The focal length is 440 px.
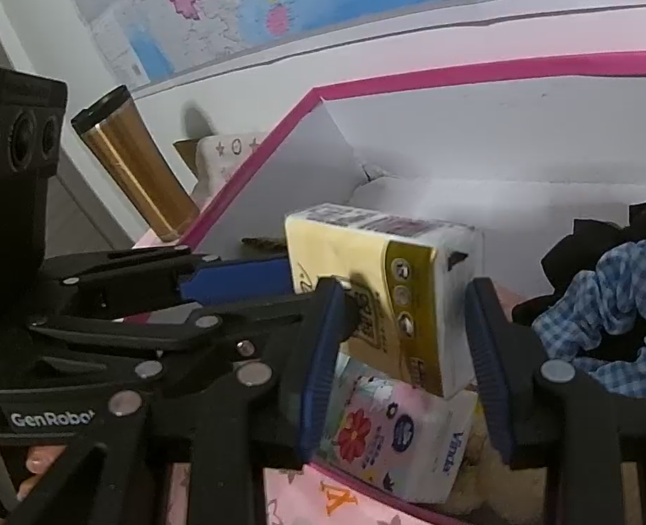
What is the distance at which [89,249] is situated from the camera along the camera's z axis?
1.402 meters

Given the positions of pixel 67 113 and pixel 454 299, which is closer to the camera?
pixel 454 299

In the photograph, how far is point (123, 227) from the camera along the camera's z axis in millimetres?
1491

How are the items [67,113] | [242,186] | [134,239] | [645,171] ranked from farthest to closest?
1. [134,239]
2. [67,113]
3. [242,186]
4. [645,171]

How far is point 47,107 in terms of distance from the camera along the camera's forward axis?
5.57 inches

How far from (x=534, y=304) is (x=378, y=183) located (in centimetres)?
21.7

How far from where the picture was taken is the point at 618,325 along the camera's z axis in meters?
0.150

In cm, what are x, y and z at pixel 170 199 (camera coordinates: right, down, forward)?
(-19.4, -7.2, 52.6)

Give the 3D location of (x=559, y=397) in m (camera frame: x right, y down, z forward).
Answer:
(0.041, 0.027, 0.069)

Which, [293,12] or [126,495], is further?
[293,12]

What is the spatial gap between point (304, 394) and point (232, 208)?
9.61 inches

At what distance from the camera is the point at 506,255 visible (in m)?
0.271

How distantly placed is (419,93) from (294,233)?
0.608ft

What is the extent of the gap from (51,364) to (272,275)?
0.097m

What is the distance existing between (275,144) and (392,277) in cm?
22.9

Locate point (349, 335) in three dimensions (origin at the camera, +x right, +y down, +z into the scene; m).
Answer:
(0.008, 0.024, 0.145)

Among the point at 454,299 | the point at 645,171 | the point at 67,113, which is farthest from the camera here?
the point at 67,113

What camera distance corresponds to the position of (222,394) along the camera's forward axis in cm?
8.1

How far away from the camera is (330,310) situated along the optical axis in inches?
4.24

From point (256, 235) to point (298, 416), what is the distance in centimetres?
25.9

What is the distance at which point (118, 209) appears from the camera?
56.47 inches

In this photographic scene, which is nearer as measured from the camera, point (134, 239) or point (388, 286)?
point (388, 286)

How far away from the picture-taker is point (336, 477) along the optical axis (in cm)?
13.0
